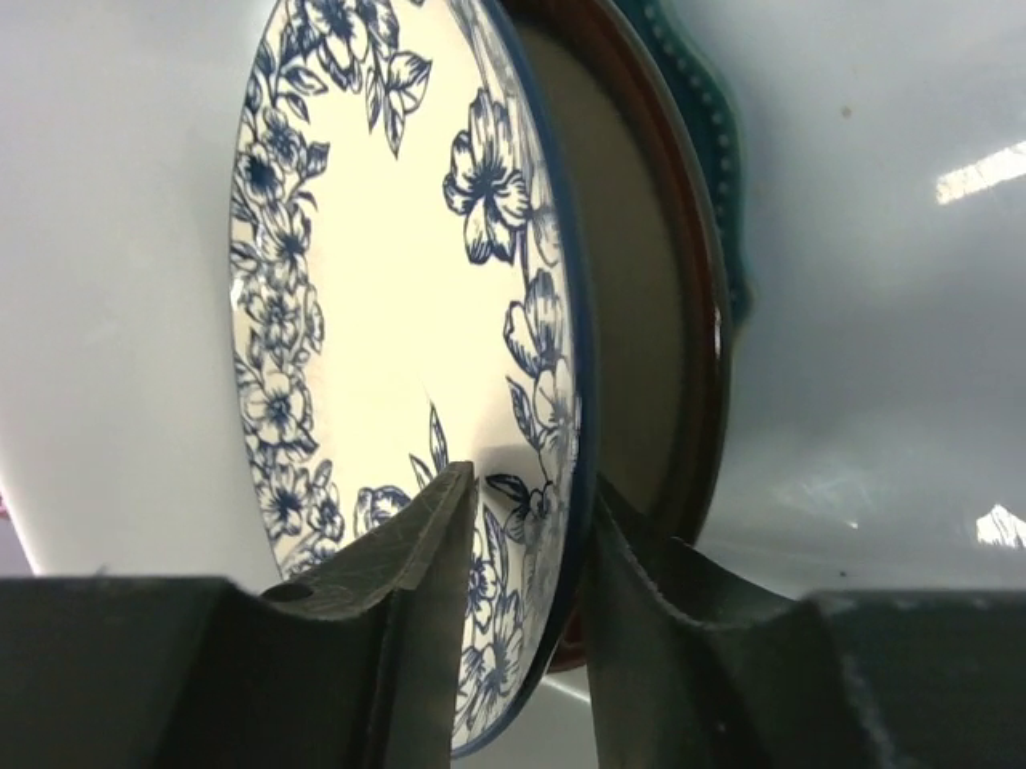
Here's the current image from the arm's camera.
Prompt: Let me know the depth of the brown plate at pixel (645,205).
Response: 126 millimeters

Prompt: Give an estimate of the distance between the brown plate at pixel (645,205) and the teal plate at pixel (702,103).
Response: 26 millimeters

